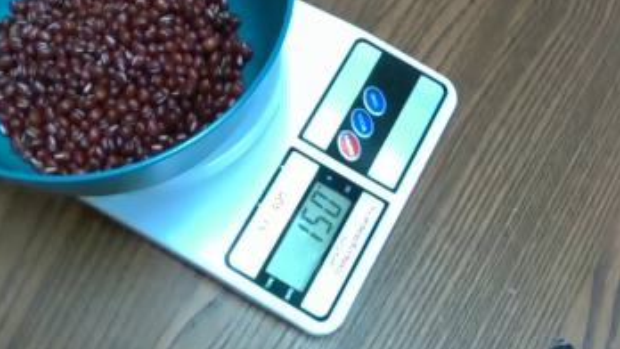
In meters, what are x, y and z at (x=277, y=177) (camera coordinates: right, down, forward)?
(-0.017, 0.002, 0.282)

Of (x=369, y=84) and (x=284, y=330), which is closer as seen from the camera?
(x=284, y=330)

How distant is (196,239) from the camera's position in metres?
0.268

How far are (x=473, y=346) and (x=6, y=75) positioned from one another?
255mm

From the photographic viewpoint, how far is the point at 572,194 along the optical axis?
1.030 ft

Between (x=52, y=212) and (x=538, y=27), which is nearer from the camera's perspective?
(x=52, y=212)

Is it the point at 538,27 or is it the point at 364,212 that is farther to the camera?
the point at 538,27

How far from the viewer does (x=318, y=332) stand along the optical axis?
0.863ft

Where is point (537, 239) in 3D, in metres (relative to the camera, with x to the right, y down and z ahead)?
(0.114, 0.033, 0.303)

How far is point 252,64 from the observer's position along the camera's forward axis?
0.900 feet

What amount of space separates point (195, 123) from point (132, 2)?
6.9cm

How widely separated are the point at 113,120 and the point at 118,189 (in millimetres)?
44

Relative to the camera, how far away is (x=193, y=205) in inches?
10.77

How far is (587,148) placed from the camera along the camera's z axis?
1.063ft

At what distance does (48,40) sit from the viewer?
26.1cm

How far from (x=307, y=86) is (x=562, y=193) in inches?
5.67

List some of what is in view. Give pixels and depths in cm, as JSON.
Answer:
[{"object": "scale", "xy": [367, 113], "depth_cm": 30.1}]

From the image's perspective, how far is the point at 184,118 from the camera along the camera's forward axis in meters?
0.254
